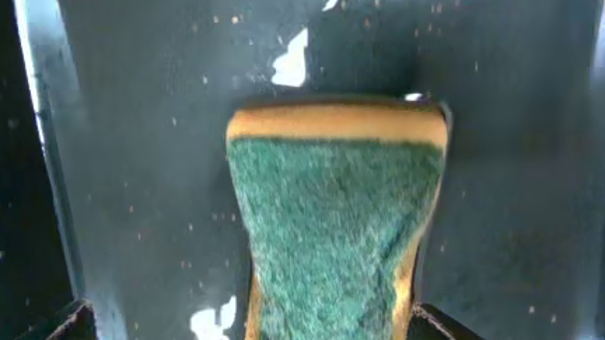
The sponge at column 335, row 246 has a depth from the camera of 4.5 inches.
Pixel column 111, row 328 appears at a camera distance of 6.5 inches.
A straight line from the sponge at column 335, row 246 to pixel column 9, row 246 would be 3.9 inches long.
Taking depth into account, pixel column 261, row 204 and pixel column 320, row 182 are 0.7 inches apart.
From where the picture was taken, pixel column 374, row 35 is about 5.0 inches away.
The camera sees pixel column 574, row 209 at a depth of 5.3 inches.
